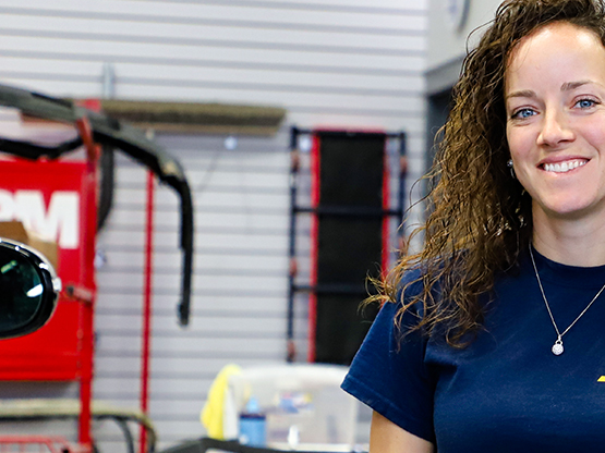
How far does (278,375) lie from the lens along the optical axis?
4.55 meters

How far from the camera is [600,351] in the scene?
1.34 metres

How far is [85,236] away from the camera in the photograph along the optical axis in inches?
227

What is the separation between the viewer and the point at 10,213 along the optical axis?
5858 mm

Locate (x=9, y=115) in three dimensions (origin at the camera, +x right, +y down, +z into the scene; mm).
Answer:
(-1819, -690, 6573)

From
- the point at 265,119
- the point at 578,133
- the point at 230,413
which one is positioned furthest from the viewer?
the point at 265,119

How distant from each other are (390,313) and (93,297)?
424 centimetres

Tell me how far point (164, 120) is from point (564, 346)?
517 centimetres

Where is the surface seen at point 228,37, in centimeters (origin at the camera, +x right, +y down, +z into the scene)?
(-47, -121, 660)

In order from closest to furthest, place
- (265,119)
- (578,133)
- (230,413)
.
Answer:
(578,133) < (230,413) < (265,119)

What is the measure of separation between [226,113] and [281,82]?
0.51 meters

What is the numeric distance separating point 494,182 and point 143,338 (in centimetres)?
501

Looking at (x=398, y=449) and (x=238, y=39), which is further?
(x=238, y=39)

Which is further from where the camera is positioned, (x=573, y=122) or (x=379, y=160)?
(x=379, y=160)

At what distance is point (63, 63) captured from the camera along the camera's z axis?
6.58 metres

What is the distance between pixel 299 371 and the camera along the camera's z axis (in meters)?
4.56

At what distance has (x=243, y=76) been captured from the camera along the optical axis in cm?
660

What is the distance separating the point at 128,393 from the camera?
6484mm

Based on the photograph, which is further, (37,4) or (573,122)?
(37,4)

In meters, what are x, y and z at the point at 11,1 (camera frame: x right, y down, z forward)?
(-1.80, -1.40, 6.57)

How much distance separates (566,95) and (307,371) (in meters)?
3.31

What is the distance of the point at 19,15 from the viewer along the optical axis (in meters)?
6.57

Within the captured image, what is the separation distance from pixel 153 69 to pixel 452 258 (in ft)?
17.3
